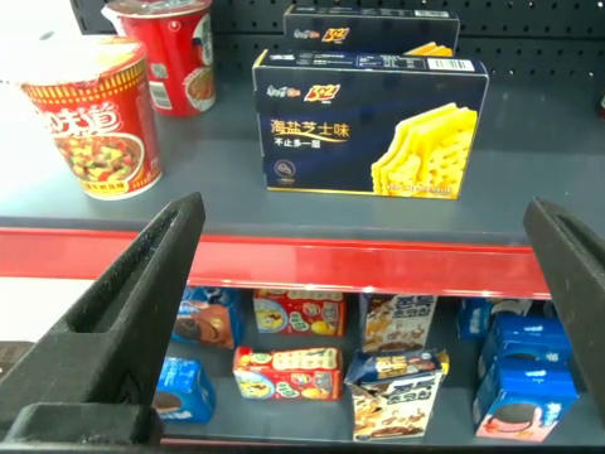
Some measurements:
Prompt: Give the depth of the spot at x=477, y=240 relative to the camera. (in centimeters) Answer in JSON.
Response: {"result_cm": 27.0}

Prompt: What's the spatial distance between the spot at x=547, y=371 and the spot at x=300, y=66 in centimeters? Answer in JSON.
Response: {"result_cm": 45.9}

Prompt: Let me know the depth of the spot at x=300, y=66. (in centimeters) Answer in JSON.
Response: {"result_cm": 26.0}

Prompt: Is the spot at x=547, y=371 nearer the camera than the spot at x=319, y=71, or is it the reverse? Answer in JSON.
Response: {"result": "spot at x=319, y=71"}

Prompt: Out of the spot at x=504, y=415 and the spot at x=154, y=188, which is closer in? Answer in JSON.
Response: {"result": "spot at x=154, y=188"}

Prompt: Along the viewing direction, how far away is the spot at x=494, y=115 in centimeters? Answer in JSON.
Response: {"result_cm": 40.4}

